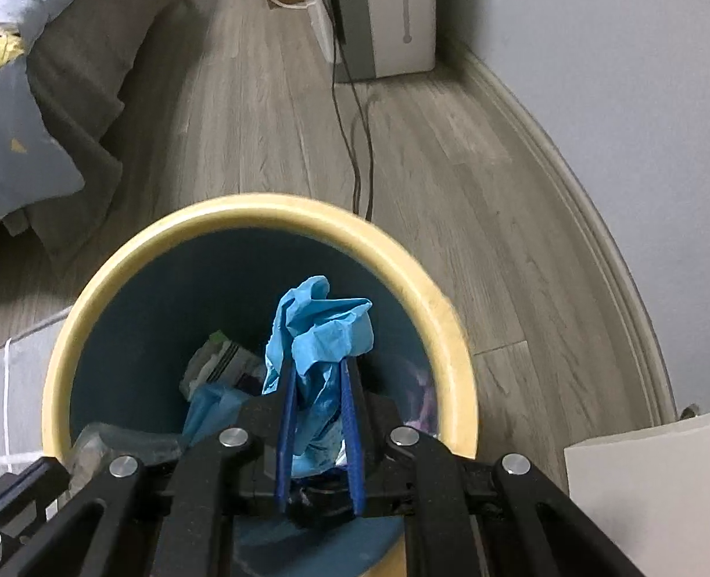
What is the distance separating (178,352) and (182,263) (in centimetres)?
10.1

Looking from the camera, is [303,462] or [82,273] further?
[82,273]

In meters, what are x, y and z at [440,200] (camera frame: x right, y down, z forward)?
(0.132, -0.134, 0.528)

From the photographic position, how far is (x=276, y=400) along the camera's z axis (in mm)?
94

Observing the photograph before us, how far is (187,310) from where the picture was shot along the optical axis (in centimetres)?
26.5

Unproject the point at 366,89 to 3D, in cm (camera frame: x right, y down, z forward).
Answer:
(3.2, -41.4, 66.6)

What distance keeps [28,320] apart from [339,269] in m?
0.704

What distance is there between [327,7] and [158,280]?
1.939ft

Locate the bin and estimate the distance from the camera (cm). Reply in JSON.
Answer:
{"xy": [266, 209], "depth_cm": 20.6}

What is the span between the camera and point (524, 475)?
6.7cm

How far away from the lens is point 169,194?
1.920ft

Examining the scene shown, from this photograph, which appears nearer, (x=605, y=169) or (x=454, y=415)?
(x=454, y=415)

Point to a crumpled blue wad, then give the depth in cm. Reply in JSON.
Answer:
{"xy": [324, 322], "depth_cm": 12.9}

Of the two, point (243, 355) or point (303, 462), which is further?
point (243, 355)

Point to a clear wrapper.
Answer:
(115, 447)

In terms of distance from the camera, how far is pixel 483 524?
6.5 centimetres

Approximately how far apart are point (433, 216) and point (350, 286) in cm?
33.0

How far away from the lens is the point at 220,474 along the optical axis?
0.064 m

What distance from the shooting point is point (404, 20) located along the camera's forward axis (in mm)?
564

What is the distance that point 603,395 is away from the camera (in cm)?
38.0
